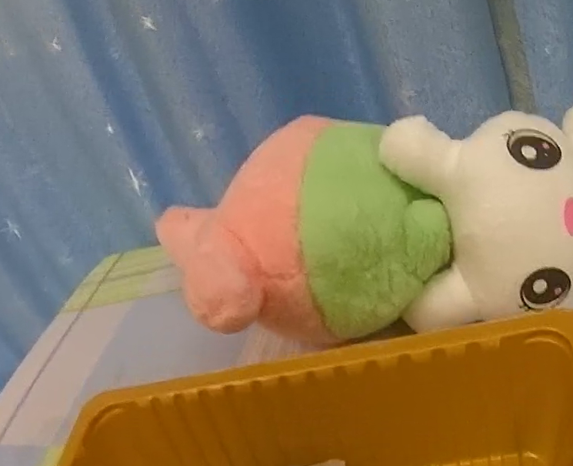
Query: What's the distance from my viewpoint to point (560, 449)? Roughly is fine. Tell me briefly.
Result: Around 8 inches.
Query: Depth-wise, which is further back, point (187, 76) or the white plush rabbit @ (547, 212)? Tell me briefly.
Result: Point (187, 76), it's more distant.
Query: Judging by depth only, is the tray @ (362, 359) nearer to the viewer than point (309, 241)?
Result: yes
Query: how far away is the white plush rabbit @ (547, 212) from the tray @ (362, 359)
Roughly is fine. Tell me briefly.
Result: 5 inches
